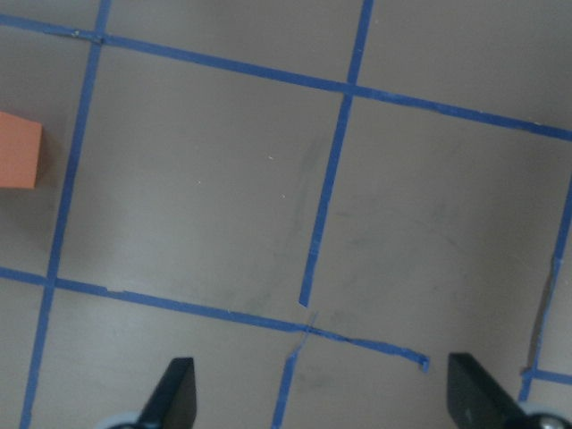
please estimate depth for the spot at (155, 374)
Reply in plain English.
The spot at (155, 374) sits 16.0in from the camera.
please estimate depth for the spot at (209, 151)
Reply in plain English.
The spot at (209, 151) sits 15.6in from the camera.
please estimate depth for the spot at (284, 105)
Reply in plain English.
The spot at (284, 105) sits 15.5in from the camera.
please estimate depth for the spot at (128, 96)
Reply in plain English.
The spot at (128, 96) sits 15.5in from the camera.
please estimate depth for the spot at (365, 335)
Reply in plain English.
The spot at (365, 335) sits 16.1in from the camera.
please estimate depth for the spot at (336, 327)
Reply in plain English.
The spot at (336, 327) sits 16.1in from the camera.
